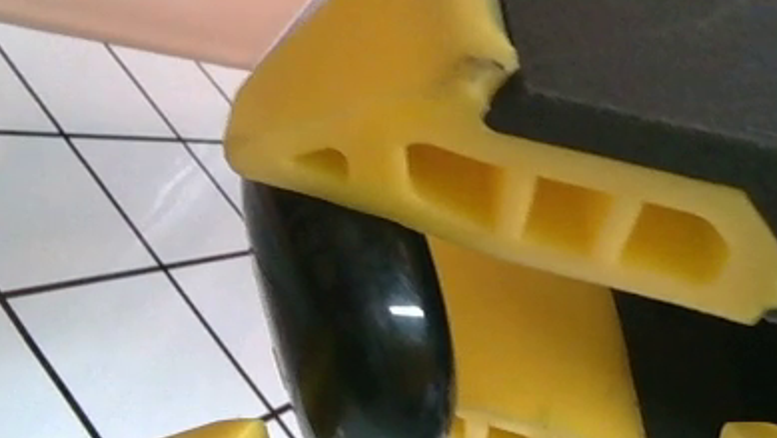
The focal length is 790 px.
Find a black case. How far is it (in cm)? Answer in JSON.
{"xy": [348, 349], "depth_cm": 8.6}
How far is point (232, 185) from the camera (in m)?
0.55
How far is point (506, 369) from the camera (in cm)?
13.1
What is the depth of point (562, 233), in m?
0.09
